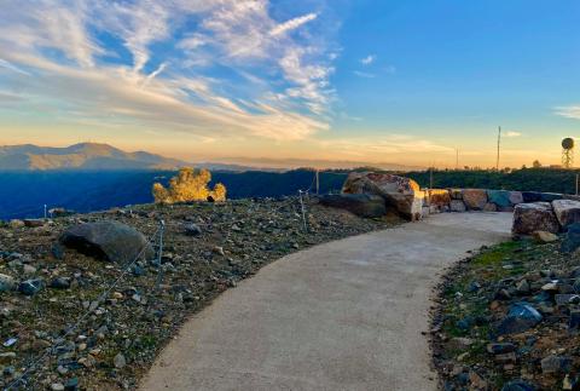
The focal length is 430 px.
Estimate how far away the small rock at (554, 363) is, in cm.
490.2
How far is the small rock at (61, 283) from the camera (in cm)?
737.9
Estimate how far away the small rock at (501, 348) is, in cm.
569.1
